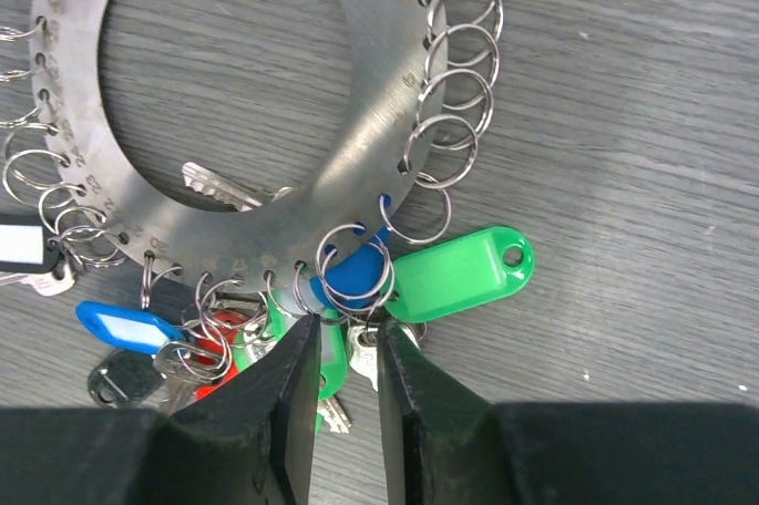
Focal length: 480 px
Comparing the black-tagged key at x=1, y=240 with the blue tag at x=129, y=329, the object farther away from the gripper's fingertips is the black-tagged key.
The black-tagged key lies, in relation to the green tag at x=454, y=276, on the left side of it in the image.
